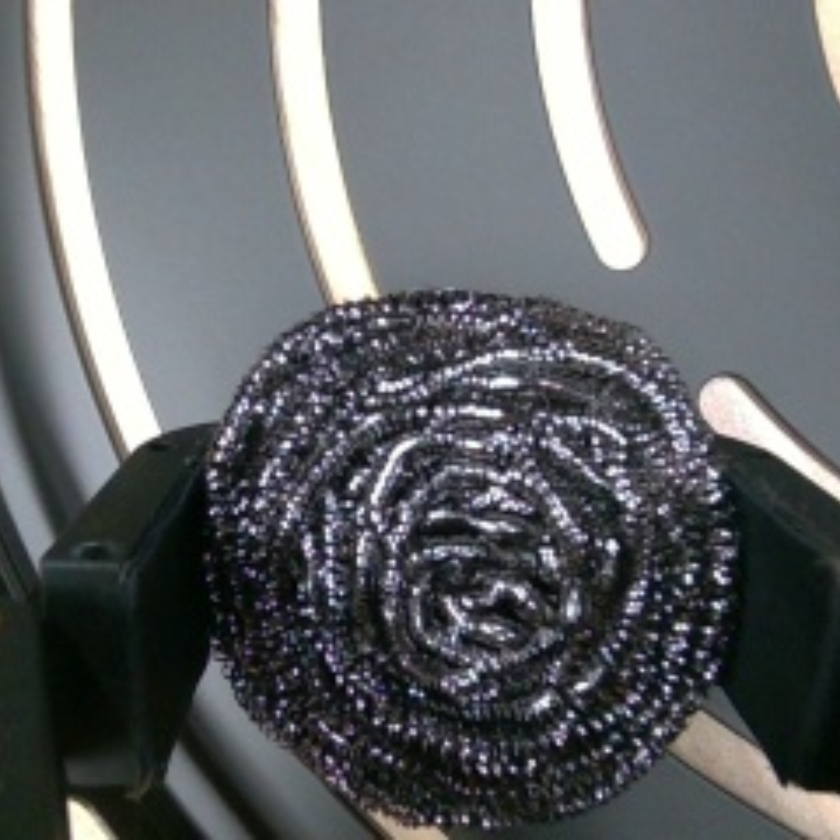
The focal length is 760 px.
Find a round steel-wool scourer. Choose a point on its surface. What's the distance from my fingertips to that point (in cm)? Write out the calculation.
Where the fingertips would meet: at (430, 464), depth ≈ 11.2 cm
Round steel-wool scourer: at (470, 565), depth ≈ 6.3 cm
Ahead = object depth - fingertip depth = 6.3 - 11.2 = -4.9 cm
Right of the fingertips ≈ 0.0 cm
Down from the fingertips ≈ 0.6 cm
Total distance = √(ahead² + right² + down²) = √((-4.9)² + 0.0² + 0.6²) = 4.9 cm
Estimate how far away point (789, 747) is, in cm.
6.8
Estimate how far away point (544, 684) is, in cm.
6.5
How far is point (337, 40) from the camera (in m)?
0.12
